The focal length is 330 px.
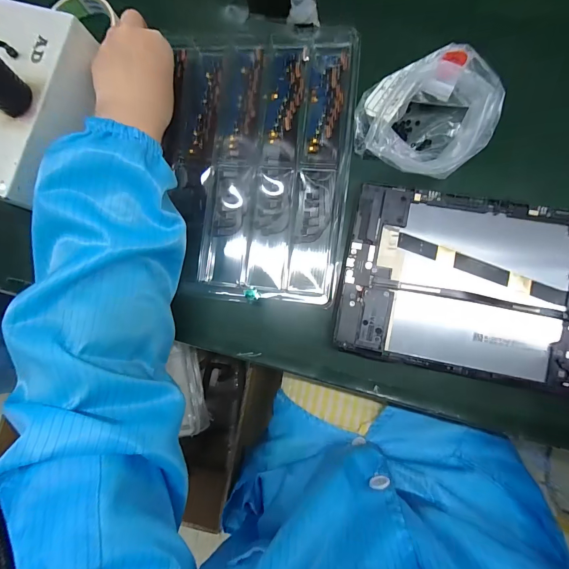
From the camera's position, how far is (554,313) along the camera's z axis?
0.264 m

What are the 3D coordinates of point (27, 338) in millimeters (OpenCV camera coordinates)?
(-175, 37, 225)

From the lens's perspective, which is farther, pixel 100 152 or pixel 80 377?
pixel 100 152

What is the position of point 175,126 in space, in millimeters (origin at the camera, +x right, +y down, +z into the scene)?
(-115, -167, 354)

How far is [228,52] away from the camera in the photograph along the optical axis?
357 millimetres

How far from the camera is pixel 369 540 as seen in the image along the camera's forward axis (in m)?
0.245

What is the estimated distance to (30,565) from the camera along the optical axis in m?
0.167

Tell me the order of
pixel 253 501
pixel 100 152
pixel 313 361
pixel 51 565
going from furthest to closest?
pixel 253 501 > pixel 313 361 > pixel 100 152 > pixel 51 565

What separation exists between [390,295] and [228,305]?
0.510 ft

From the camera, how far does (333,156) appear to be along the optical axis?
1.078ft

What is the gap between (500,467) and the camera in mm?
386

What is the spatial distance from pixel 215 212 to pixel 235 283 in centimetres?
7.7

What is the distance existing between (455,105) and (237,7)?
25.1 centimetres

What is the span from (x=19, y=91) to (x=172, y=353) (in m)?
0.406

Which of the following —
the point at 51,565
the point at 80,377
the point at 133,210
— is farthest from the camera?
the point at 133,210

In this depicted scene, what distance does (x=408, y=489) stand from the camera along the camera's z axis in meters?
0.352

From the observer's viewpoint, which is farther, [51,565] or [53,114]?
[53,114]

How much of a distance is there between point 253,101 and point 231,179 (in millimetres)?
85

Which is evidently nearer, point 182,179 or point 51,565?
point 51,565

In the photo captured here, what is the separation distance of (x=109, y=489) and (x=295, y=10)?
0.429 m

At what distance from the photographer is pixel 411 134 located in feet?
1.071

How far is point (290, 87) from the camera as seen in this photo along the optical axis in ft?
1.127

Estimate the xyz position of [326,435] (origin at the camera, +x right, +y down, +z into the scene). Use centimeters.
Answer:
(5.5, 19.8, 42.5)
